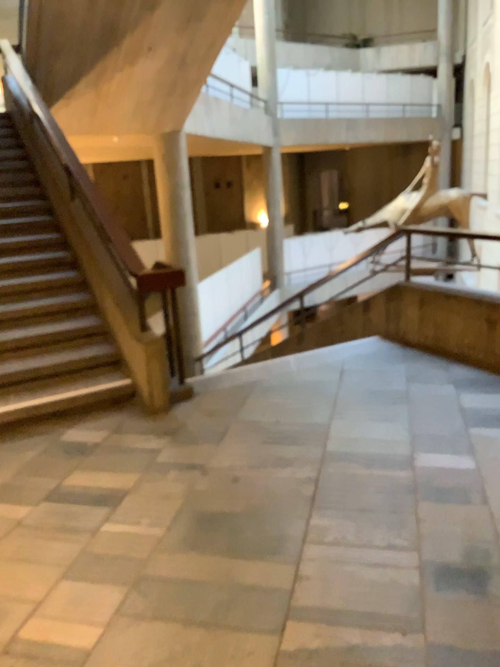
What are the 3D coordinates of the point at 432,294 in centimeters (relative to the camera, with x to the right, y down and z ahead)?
(145, -25, 445)

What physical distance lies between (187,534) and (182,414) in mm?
1308

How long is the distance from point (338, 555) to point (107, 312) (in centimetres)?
232

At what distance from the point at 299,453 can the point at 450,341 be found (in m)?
1.84

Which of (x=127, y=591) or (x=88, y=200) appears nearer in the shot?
(x=127, y=591)

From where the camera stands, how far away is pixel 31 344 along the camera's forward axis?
4.23 meters

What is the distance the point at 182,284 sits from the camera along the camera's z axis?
373cm

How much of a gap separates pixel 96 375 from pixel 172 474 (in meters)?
1.36

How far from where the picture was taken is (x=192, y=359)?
13.4ft

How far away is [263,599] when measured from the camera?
204 cm

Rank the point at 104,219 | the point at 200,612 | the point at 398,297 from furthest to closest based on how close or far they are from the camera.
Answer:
the point at 398,297, the point at 104,219, the point at 200,612

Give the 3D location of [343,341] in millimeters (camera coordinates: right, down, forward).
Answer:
(836, 134, 4973)

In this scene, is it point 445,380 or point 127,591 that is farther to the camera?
point 445,380

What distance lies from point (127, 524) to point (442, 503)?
142 centimetres

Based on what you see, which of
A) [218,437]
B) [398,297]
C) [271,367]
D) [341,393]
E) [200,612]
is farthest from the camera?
[398,297]

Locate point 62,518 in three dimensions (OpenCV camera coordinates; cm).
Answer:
(-87, 90, 263)

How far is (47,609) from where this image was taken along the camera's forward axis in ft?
6.76

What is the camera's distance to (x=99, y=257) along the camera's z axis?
4.17 metres

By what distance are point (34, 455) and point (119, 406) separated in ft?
2.38

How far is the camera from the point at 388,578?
210cm

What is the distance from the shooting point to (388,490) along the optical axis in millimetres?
2670

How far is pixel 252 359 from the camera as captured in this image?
4754 millimetres

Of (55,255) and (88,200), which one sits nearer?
(88,200)
